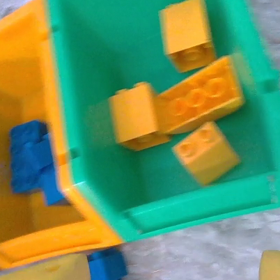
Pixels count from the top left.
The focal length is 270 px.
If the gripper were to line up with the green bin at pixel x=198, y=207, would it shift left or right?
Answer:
The answer is right.
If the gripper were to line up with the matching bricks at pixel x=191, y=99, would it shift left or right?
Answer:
The answer is right.
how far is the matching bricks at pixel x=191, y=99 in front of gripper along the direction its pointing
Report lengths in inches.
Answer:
5.1 in in the pointing direction.
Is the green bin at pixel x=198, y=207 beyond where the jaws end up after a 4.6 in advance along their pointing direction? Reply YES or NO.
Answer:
NO
